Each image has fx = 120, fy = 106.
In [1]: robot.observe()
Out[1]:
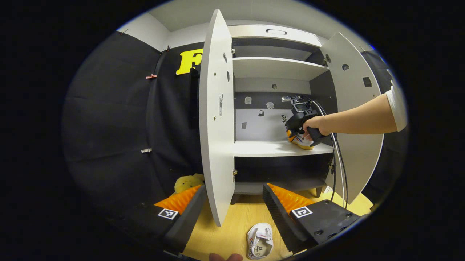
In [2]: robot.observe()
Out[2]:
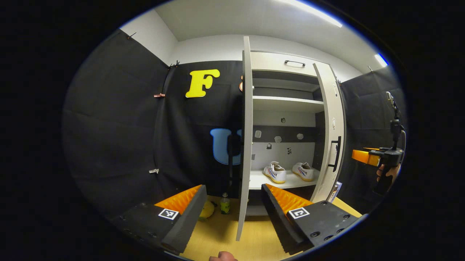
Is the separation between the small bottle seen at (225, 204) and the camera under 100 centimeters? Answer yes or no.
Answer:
Yes
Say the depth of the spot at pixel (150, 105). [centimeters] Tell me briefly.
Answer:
About 75.4 centimeters from the camera.
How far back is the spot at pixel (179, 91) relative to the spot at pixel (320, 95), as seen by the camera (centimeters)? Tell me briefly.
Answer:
By about 33.3 centimeters.
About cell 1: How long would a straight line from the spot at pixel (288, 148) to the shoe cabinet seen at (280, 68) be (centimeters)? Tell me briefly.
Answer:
Around 45.2 centimeters, point to point.
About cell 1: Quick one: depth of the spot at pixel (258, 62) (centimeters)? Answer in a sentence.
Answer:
It's about 43.3 centimeters away.
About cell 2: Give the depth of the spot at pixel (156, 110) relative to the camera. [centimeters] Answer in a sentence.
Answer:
I'd say 82.5 centimeters.
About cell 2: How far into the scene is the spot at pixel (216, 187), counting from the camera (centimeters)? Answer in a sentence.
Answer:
It's about 88.0 centimeters away.
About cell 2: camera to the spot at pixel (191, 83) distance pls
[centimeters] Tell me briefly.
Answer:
Close to 89.3 centimeters.
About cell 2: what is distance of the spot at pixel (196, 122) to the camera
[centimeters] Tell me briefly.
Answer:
Estimated at 88.9 centimeters.
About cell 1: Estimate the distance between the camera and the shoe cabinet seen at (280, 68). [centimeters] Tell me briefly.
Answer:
48.3 centimeters.
